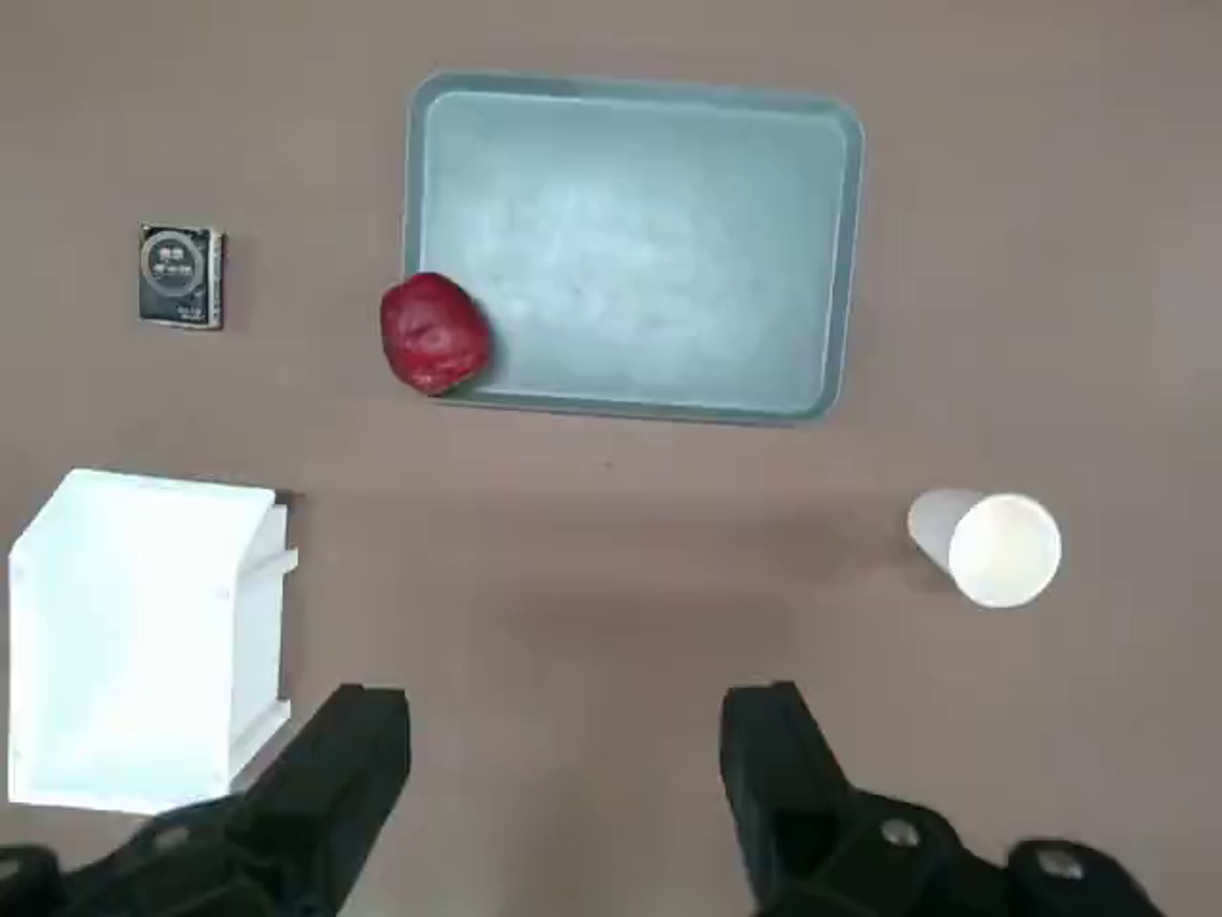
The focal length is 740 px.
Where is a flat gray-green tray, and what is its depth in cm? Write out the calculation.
Position in the image: (652, 232)
Endpoints: (405, 234), (851, 264)
Size in pixels = √((851 − 405)² + (264 − 234)²) = 447 px
Physical size ≈ 35.2 cm
Depth = focal length × physical size / size in pixels = 740 × 35.2 / 447 = 58.3 cm
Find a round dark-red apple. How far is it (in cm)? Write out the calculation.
Position in the image: (438, 331)
Endpoints: (405, 279), (459, 382)
Size in pixels = √((459 − 405)² + (382 − 279)²) = 116 px
Physical size ≈ 8.2 cm
Depth = focal length × physical size / size in pixels = 740 × 8.2 / 116 = 52.3 cm
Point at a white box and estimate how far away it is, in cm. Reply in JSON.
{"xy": [146, 631], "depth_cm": 56.6}
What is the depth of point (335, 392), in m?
0.595
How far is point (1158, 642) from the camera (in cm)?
62.8
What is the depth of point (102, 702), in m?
0.574
